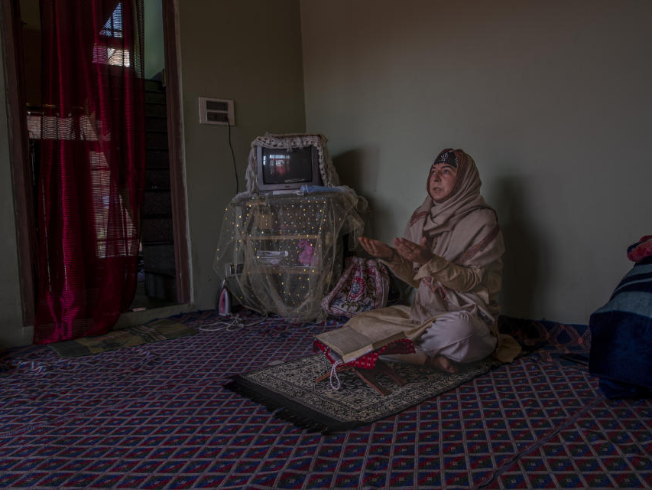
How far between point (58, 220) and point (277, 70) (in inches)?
87.8

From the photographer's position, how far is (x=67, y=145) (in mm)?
3219

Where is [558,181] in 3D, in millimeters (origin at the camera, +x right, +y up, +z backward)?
(1287, 349, -2528)

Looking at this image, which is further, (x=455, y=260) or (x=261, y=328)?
(x=261, y=328)

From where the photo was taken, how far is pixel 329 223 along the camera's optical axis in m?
3.21

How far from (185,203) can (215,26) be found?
150cm

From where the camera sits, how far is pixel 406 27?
131 inches

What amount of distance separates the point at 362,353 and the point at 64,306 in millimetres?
2283

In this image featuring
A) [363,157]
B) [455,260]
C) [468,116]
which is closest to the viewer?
[455,260]

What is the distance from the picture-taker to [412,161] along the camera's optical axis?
3.34 meters

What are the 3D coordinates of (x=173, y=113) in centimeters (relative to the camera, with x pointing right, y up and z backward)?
(-121, 104, -372)

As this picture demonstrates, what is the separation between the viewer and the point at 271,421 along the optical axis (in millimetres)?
1781

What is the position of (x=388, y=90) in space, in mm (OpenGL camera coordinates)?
(479, 1174, -3519)

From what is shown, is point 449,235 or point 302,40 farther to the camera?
point 302,40

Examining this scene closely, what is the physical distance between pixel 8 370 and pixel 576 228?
3.19m

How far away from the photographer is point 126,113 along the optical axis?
11.4 feet

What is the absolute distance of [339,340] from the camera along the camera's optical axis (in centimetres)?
207

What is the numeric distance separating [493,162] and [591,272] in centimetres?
86

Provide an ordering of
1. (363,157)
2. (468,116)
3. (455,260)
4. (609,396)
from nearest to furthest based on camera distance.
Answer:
(609,396), (455,260), (468,116), (363,157)

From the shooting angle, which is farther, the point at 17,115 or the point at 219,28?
the point at 219,28

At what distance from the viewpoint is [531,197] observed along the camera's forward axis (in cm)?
266

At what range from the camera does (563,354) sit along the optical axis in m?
2.35

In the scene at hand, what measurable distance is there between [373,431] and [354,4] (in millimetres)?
3391
